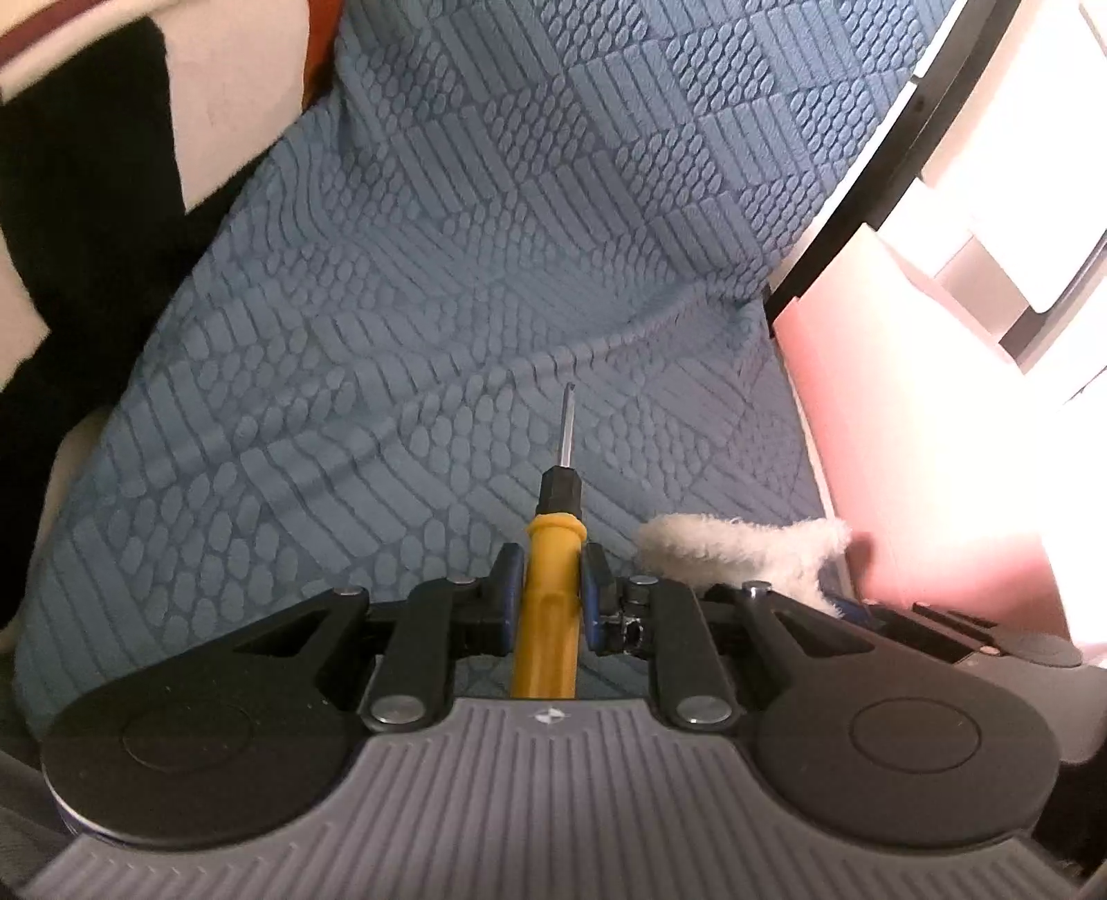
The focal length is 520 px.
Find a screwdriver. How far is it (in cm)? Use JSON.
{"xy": [544, 673], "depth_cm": 11.1}
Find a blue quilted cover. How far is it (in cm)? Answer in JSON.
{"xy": [524, 198], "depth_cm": 33.7}
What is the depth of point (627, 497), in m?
0.245
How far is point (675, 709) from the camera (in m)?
0.060
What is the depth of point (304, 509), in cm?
17.9
